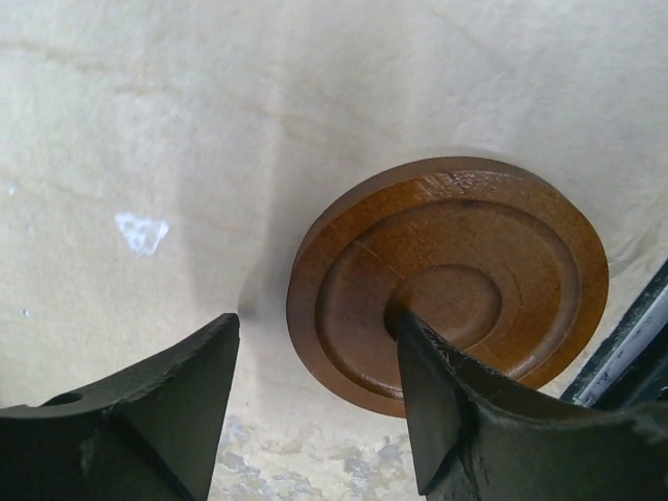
Measured in 3D, the distance from the surface at (562, 52) to the surface at (99, 205) is 142mm.
The 3D distance between the surface at (310, 294) and the surface at (113, 29) comes to 94mm.
The surface at (113, 29) appears at a camera distance of 103mm.
The z-distance from the camera to the surface at (99, 205) is 130mm.
Seen from the camera, the surface at (310, 294) lies at a depth of 140mm.
